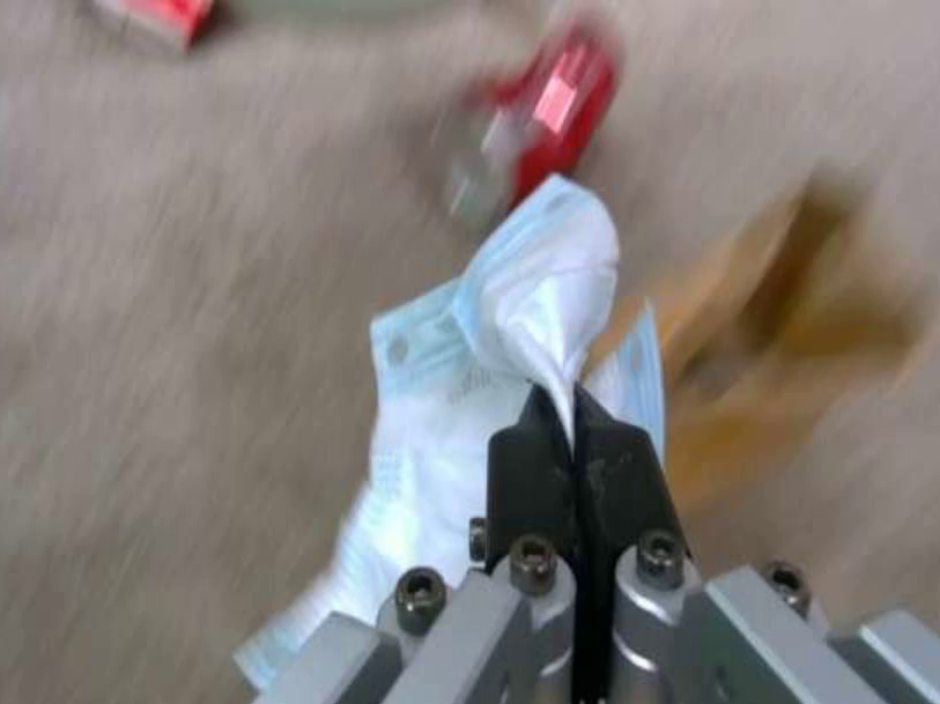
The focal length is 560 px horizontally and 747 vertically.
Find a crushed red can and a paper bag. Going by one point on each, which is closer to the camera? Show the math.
Crushed red can: pixel (513, 131), depth ~ 31.2 cm
Paper bag: pixel (794, 313), depth ~ 23.8 cm
Compare the depths: 23.8 < 31.2
Answer: paper bag
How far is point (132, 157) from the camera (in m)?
0.354
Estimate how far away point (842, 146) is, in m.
0.384
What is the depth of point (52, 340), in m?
0.272
